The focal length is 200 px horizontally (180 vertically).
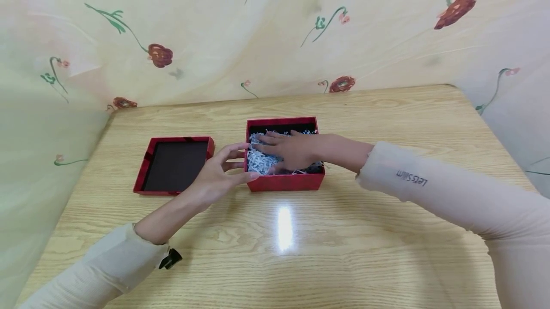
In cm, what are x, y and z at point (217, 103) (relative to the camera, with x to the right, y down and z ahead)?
(-15.3, -17.2, 61.2)

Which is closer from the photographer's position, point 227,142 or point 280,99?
point 227,142

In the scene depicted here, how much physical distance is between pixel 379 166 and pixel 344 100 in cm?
37.0

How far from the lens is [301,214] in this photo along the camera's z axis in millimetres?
411

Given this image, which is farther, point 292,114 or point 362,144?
point 292,114

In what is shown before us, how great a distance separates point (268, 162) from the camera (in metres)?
0.405

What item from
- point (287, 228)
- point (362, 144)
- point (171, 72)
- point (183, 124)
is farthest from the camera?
point (183, 124)

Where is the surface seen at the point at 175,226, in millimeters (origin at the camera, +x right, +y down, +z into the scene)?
(-132, 115, 292)

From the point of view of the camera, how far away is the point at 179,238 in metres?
0.410

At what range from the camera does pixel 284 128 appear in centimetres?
45.1

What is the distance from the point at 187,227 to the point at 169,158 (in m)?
0.219

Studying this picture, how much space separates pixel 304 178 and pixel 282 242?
5.75 inches

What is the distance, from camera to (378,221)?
0.393 m

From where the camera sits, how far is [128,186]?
1.576 ft

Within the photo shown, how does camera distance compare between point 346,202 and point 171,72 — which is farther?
point 171,72

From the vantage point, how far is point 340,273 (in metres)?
0.354

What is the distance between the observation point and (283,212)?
41.9 centimetres

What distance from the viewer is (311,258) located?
37.0cm

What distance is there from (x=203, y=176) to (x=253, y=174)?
8.6 centimetres

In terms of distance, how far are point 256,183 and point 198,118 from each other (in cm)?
30.7

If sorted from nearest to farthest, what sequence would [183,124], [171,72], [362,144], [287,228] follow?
[362,144] < [287,228] < [171,72] < [183,124]

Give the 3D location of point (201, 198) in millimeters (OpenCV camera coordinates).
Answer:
(-98, 71, 299)

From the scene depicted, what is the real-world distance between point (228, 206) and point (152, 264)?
0.179 metres
